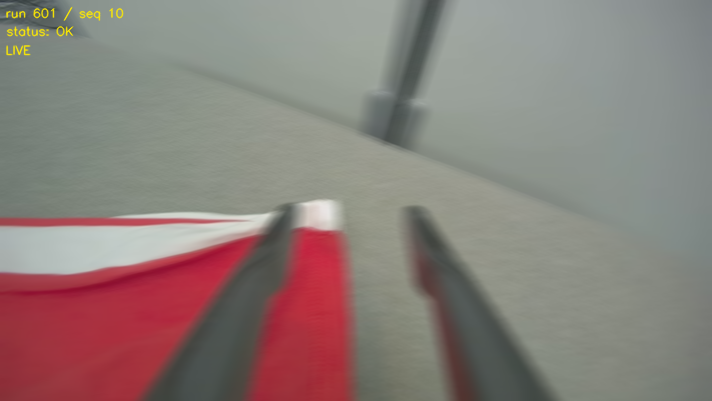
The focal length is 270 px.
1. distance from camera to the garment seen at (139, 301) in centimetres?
14.9cm from the camera.
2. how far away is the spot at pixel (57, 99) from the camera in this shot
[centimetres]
I'd estimate 25.1cm.
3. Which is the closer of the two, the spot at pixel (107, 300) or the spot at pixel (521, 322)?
Going with the spot at pixel (107, 300).
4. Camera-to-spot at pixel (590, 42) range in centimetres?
The spot at pixel (590, 42) sits about 33.0cm away.
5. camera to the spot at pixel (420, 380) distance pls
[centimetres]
Depth: 15.1cm.
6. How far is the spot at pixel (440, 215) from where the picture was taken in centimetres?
Depth: 22.2cm.
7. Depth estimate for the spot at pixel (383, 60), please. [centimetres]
Roughly 46.4cm.
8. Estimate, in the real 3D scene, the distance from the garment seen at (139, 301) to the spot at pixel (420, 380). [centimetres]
Just about 16.5cm.
